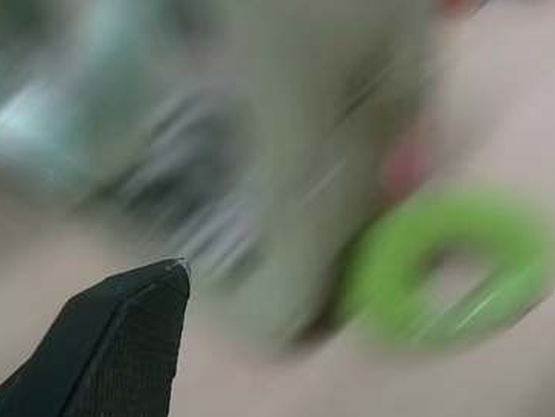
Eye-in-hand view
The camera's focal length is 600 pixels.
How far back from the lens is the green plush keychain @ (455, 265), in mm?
~229 mm

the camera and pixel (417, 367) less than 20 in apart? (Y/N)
Y

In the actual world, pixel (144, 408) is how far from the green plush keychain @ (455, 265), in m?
~0.17 m

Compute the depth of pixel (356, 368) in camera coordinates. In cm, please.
~20 cm

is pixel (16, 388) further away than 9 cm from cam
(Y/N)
N

